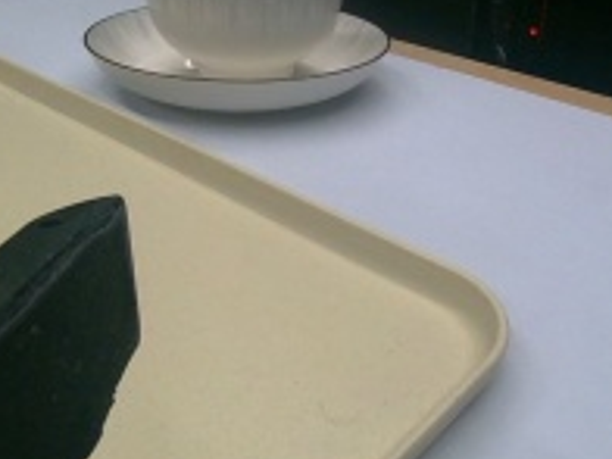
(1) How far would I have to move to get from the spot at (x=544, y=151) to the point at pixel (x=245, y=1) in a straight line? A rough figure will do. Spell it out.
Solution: Eighteen centimetres
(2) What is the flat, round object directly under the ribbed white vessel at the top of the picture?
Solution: A white saucer
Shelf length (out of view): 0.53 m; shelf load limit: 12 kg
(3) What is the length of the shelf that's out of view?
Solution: 0.53 m
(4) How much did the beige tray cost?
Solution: Can't tell from the photo
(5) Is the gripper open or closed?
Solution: Can't tell; only one dark finger-like part is in view
